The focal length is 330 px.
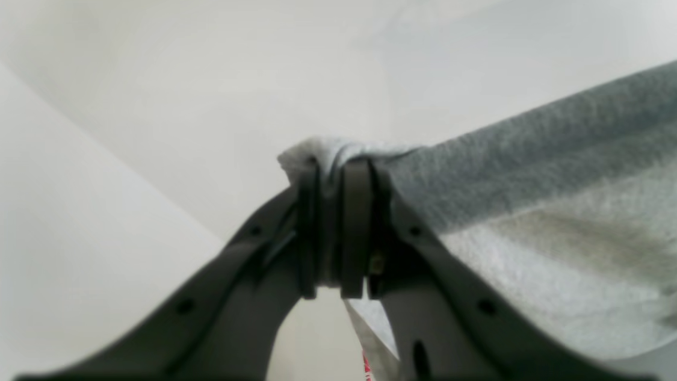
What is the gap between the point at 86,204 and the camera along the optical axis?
0.50 metres

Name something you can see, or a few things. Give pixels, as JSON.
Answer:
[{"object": "t-shirt", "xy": [551, 221]}]

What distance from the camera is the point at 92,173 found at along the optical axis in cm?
51.8

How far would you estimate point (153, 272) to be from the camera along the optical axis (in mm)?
573

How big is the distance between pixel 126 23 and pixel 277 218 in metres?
0.48

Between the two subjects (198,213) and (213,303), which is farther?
(198,213)

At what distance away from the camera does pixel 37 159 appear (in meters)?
0.45

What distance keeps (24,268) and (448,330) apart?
557mm

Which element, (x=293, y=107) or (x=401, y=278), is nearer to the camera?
(x=401, y=278)

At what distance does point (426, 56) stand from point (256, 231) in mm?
514

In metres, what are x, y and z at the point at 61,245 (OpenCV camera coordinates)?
(-0.391, 0.077, 0.457)

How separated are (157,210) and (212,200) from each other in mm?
99

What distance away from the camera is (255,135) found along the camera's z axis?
1.850ft

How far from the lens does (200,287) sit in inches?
2.58

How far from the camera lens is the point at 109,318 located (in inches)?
19.44

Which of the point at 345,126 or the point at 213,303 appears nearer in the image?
the point at 213,303

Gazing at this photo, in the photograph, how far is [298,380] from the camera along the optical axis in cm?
57.4

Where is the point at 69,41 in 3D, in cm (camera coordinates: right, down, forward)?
(-35.4, -19.5, 43.2)
